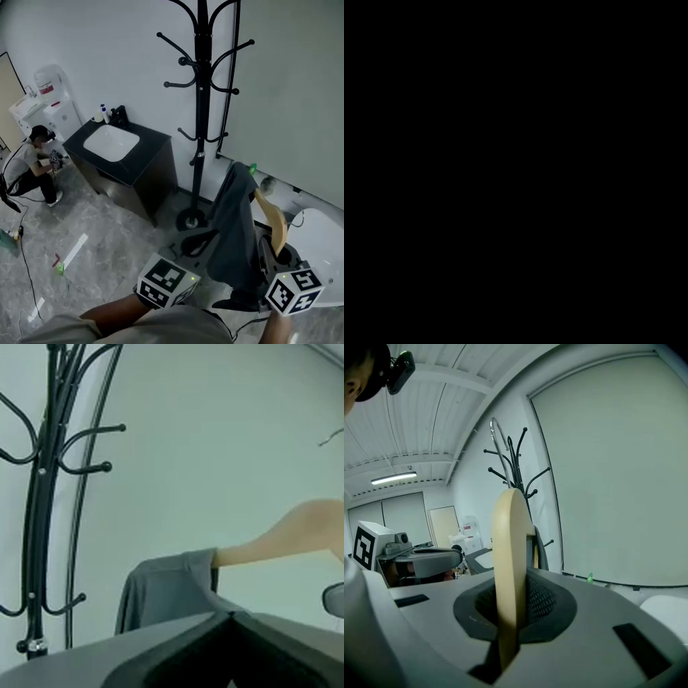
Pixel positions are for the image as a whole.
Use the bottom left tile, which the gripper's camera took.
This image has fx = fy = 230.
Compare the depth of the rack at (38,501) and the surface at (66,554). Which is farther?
surface at (66,554)
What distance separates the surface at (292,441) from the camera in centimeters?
108.8
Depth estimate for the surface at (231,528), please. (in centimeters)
103.9
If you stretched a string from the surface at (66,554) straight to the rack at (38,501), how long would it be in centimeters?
50.3
